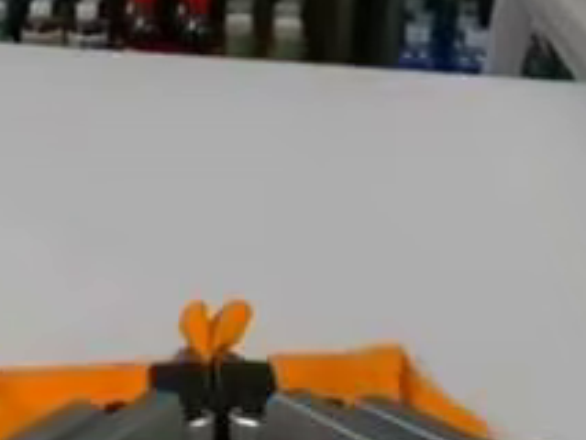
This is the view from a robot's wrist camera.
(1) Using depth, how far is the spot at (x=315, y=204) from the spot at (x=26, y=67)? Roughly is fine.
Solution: 214 millimetres
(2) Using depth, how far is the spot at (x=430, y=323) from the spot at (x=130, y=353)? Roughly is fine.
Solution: 111 millimetres
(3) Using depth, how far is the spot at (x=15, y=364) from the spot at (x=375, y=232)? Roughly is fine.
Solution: 166 millimetres
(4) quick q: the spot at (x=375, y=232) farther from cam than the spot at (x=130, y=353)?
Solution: yep
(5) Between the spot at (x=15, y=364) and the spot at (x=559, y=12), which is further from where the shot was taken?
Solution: the spot at (x=559, y=12)
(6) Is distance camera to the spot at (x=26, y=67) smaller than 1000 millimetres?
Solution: yep
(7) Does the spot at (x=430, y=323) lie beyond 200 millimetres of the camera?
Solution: yep
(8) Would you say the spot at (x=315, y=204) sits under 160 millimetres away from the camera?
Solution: nope
